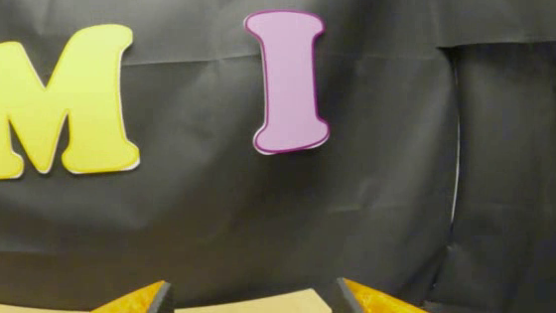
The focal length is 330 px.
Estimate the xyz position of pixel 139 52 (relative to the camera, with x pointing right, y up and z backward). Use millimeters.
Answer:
(-278, 242, -570)

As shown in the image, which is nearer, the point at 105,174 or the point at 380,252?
the point at 105,174

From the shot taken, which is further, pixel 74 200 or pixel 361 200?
pixel 361 200

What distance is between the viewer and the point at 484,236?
0.774 meters

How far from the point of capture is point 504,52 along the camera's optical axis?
66.2 cm

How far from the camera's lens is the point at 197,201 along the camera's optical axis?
63.4 cm

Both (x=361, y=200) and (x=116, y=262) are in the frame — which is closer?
(x=116, y=262)

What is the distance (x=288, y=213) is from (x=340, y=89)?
13.50 inches

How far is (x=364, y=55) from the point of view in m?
0.727

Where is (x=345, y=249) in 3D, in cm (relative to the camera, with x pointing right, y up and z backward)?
(17.5, -27.0, -77.0)

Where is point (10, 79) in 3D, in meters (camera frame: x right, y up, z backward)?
(-0.553, 0.184, -0.469)

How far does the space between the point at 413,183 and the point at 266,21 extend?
0.593 m

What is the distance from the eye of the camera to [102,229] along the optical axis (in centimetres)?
56.5

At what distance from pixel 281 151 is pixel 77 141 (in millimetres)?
425

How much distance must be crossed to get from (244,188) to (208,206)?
0.089m

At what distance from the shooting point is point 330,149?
72.5 centimetres

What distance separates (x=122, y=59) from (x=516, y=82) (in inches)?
37.81

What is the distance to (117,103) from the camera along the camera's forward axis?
1.831 ft

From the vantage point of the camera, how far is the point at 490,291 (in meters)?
0.734

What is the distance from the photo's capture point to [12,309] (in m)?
0.463

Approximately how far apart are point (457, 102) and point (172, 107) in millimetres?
775
